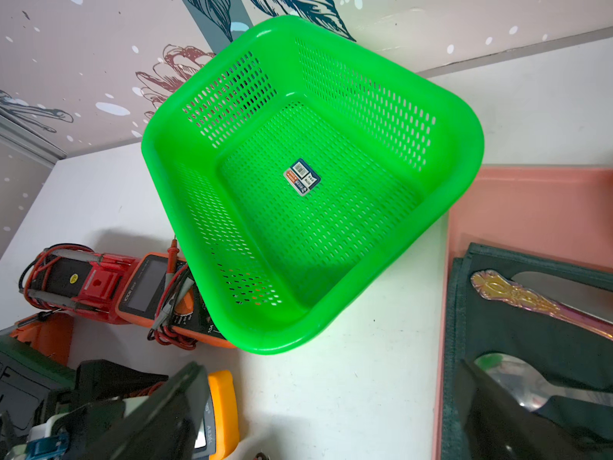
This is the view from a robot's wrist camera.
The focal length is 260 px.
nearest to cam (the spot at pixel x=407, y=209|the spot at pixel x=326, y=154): the spot at pixel x=407, y=209
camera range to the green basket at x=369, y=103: 11.7 in
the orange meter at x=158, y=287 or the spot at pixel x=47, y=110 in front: the orange meter at x=158, y=287
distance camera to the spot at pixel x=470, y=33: 13.6 in
